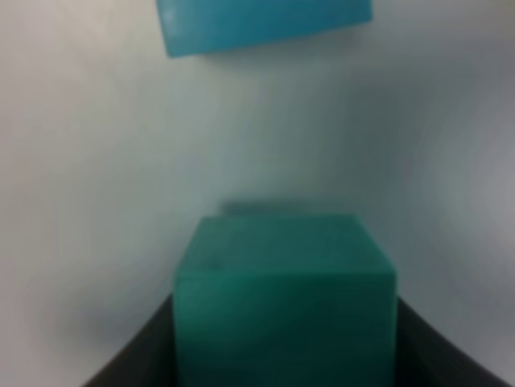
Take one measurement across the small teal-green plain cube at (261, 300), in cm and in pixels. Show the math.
Physical size ≈ 4.3 cm
Edge pixels: (173, 300), (396, 300)
Size in the image = 396 - 173 = 223 px
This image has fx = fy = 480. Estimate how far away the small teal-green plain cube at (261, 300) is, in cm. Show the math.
Depth = focal length * physical size / size in the image = 480 * 4.3 / 223 = 9.3 cm
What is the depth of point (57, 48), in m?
0.117
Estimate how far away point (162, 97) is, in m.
0.123
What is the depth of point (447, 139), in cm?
13.5
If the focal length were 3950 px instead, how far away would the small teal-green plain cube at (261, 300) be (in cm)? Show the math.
Depth = focal length * physical size / size in the image = 3950 * 4.3 / 223 = 76.2 cm
